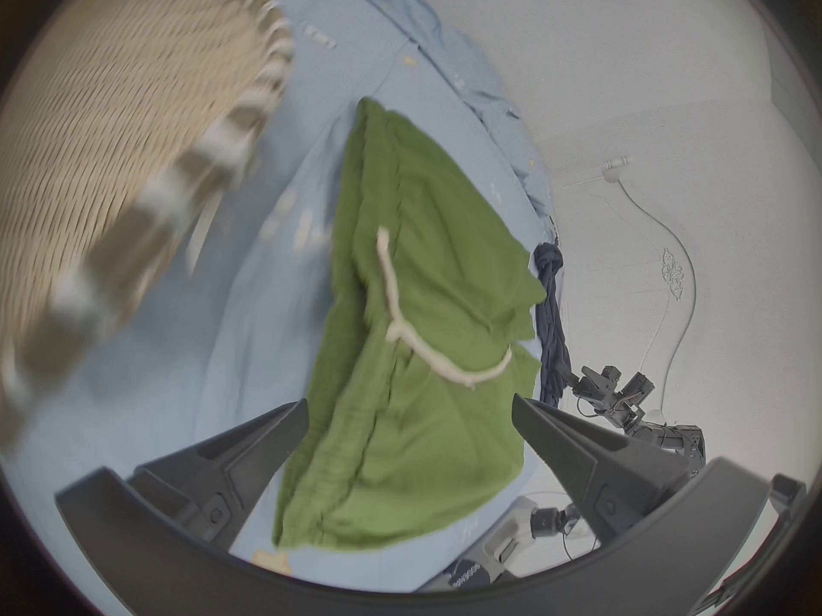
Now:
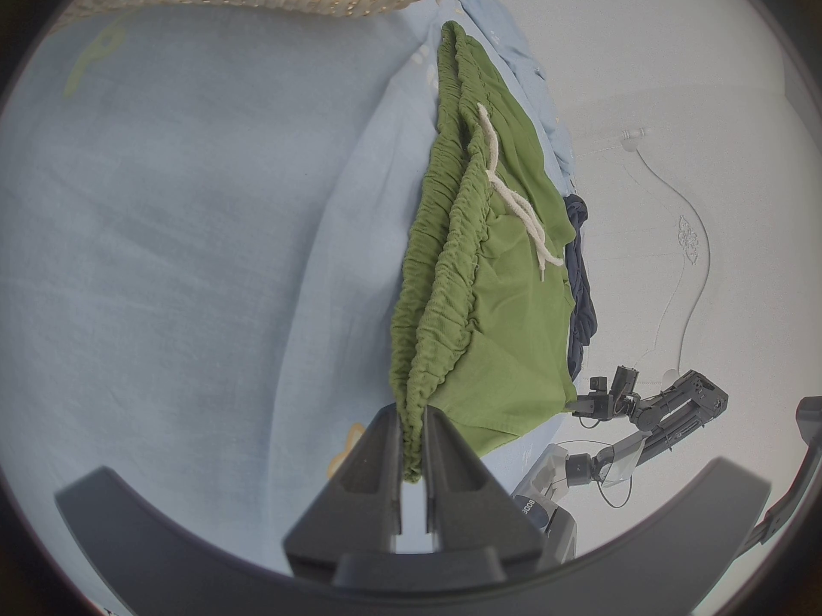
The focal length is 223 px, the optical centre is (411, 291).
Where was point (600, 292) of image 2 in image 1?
[580, 333]
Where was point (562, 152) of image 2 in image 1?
[537, 194]
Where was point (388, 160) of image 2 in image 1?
[240, 380]
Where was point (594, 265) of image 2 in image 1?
[574, 305]
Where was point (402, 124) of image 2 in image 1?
[255, 326]
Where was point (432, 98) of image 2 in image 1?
[305, 254]
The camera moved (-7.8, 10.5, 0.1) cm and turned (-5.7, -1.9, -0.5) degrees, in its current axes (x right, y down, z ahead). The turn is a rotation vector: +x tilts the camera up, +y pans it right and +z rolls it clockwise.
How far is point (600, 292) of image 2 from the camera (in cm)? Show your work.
Match in image 1: (580, 333)
Lens distortion: too large to triangulate
Depth ≈ 81.0 cm
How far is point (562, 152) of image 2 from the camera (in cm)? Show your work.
Match in image 1: (537, 194)
Lens distortion: too large to triangulate
Depth ≈ 64.3 cm
